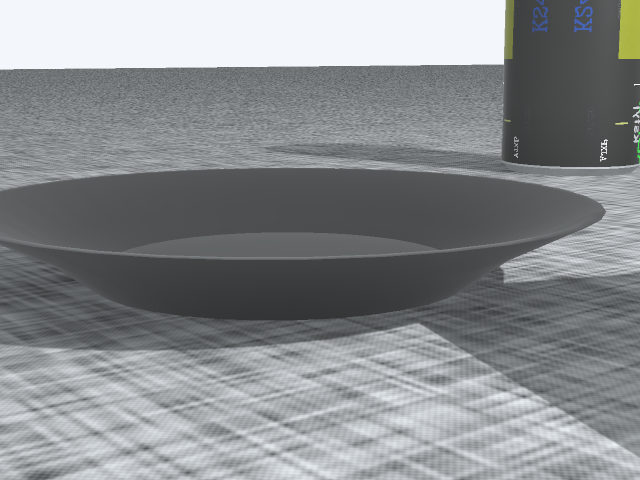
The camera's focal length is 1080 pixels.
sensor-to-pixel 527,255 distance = 335 millimeters.
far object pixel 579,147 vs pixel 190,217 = Pixel 579,147.
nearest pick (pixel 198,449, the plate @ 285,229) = Pixel 198,449.
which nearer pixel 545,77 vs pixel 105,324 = Pixel 105,324.
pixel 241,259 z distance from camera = 216 millimeters.
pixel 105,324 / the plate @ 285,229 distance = 115 millimeters.
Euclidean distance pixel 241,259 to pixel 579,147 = 365 millimeters.
